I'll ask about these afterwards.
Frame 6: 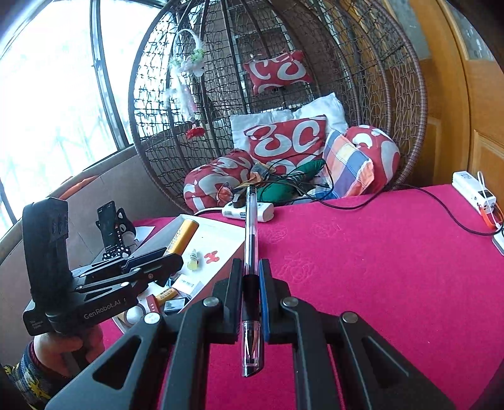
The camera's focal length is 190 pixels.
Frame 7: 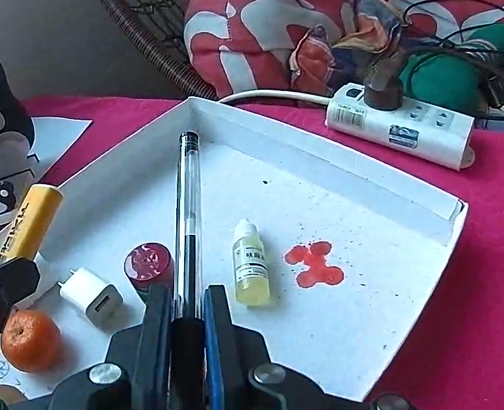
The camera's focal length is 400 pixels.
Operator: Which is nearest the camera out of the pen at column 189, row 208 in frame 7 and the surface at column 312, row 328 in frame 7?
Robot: the pen at column 189, row 208 in frame 7
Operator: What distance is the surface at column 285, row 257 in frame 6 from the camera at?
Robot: 34 centimetres
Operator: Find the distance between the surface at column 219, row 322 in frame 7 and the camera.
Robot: 10 centimetres
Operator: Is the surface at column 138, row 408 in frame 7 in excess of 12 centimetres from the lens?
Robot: no
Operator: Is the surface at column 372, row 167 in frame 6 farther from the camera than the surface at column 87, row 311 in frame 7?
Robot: yes
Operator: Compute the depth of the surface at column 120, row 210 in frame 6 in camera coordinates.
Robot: 49 centimetres
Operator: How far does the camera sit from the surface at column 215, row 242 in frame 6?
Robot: 44 centimetres
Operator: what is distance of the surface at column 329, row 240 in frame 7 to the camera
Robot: 27 centimetres
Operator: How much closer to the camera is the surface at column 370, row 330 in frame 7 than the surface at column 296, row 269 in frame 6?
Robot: 9 centimetres
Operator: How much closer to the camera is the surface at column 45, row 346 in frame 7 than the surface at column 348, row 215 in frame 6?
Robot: 17 centimetres
